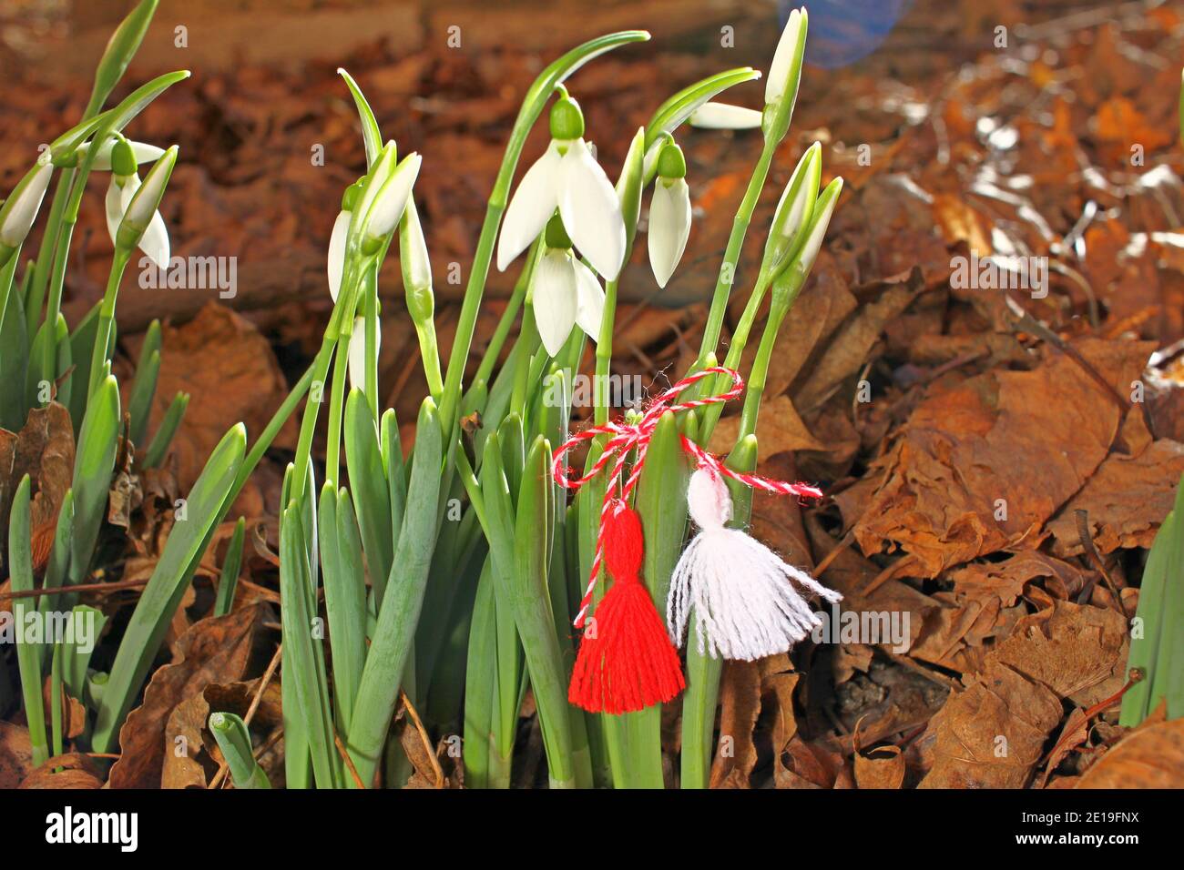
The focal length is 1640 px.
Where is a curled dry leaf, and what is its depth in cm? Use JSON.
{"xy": [997, 457], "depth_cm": 33.2}
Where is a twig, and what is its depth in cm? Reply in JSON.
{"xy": [251, 711], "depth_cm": 29.2}
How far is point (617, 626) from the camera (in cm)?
27.2
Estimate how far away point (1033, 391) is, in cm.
34.4
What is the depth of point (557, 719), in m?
0.280
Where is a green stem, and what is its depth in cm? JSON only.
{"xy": [476, 288], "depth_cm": 27.3}
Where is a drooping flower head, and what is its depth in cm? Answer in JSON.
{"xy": [566, 194], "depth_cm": 25.7}
